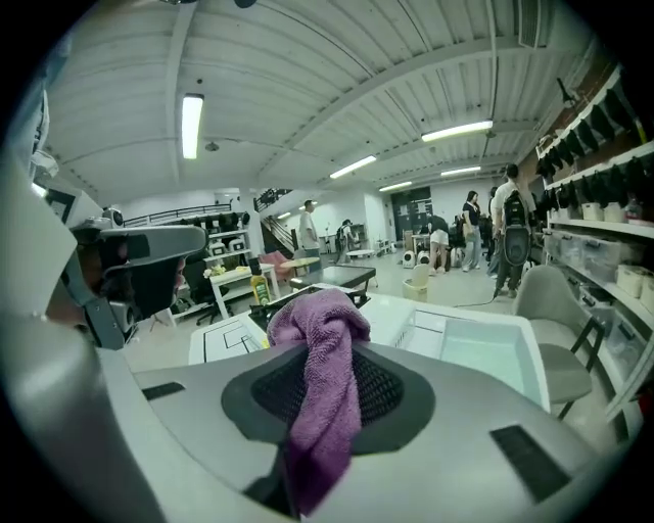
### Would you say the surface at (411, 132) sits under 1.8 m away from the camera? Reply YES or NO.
NO.

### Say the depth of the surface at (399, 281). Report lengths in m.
Maybe 2.79 m.

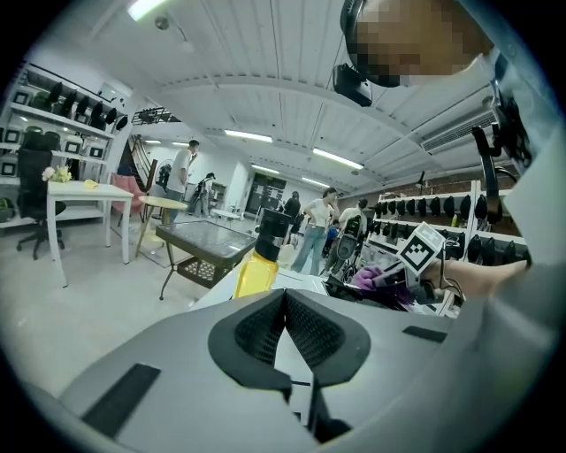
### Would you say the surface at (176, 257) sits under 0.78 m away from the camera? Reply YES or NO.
NO.

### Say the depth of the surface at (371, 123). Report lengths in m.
Maybe 1.74 m.

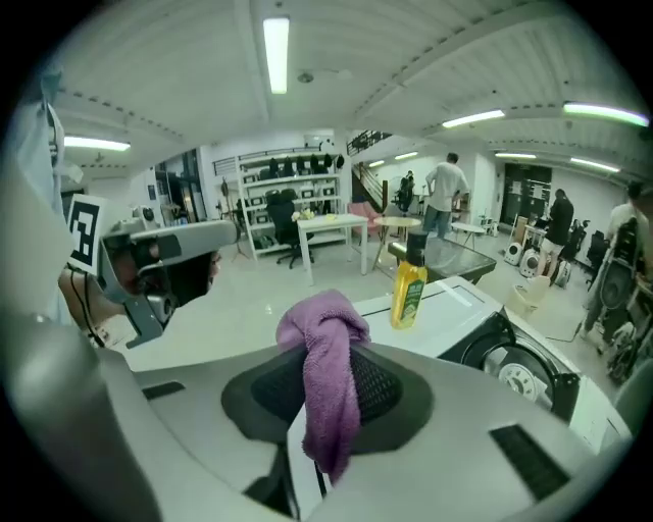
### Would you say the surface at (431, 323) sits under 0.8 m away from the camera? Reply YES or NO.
YES.

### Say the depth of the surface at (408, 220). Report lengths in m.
Maybe 1.86 m.

